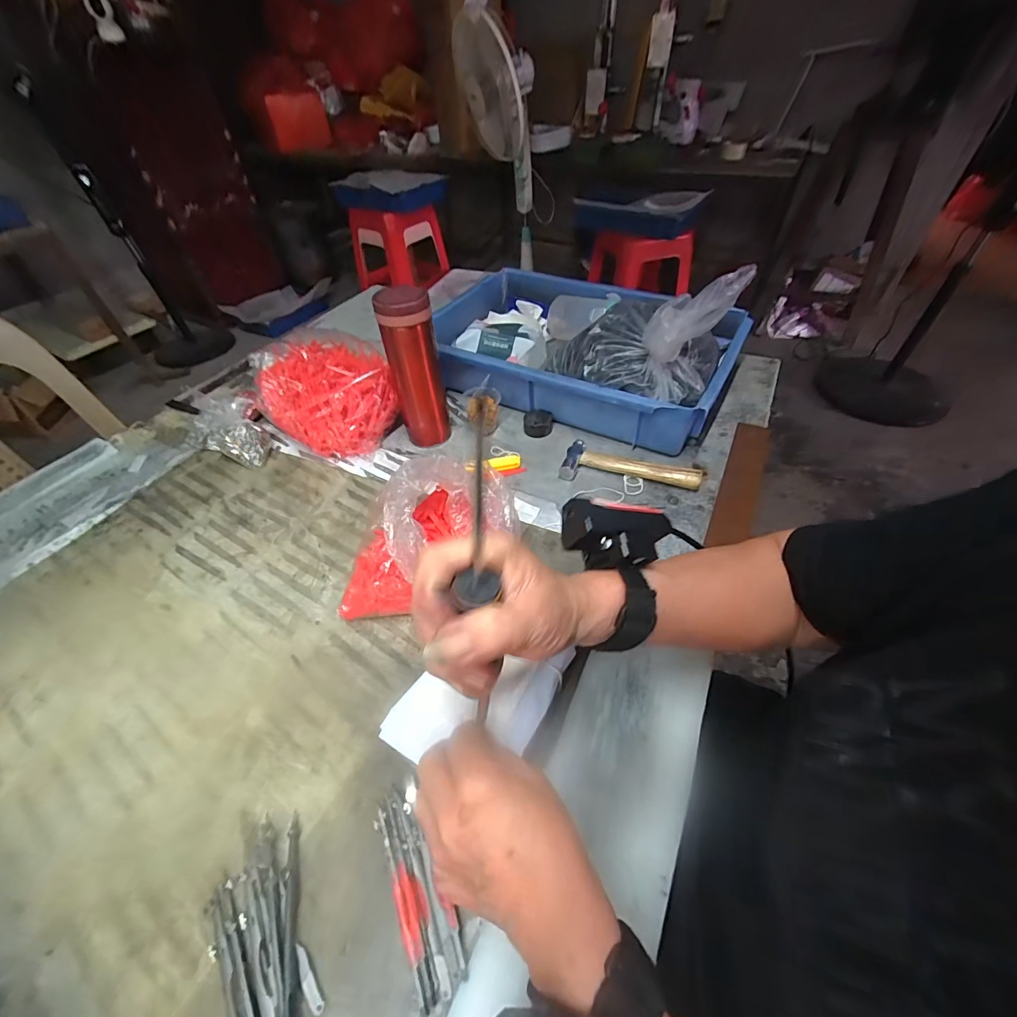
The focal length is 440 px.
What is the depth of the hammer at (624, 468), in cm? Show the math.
Edge pixels: (563, 461), (705, 474)
Actual span across the line of sight: about 17.0 cm
Apparent span = sqrt((705 - 563)^2 + (474 - 461)^2) = 143 px
Distance = focal length * actual span / apparent span = 440 * 17.0 / 143 = 52.3 cm
